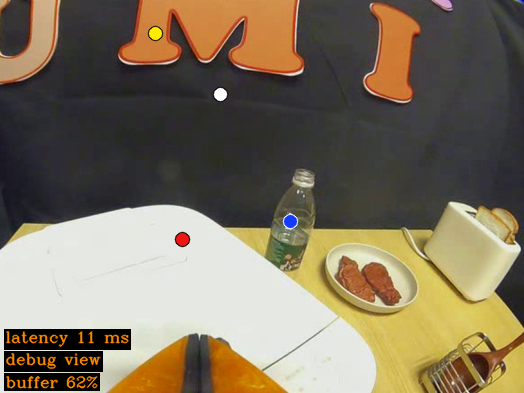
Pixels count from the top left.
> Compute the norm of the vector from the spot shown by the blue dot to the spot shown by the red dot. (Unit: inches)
A straight line from the spot shown by the blue dot to the spot shown by the red dot would be 7.7 inches long.
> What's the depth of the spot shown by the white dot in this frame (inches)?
From the viewpoint of this photo, the spot shown by the white dot is 21.4 inches away.
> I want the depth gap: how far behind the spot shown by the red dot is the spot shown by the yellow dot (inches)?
From the viewpoint, the spot shown by the yellow dot is farther than the spot shown by the red dot by approximately 7.7 inches.
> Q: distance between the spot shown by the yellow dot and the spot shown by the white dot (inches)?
The spot shown by the yellow dot and the spot shown by the white dot are 7.6 inches apart.
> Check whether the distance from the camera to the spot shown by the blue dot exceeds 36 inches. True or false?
False
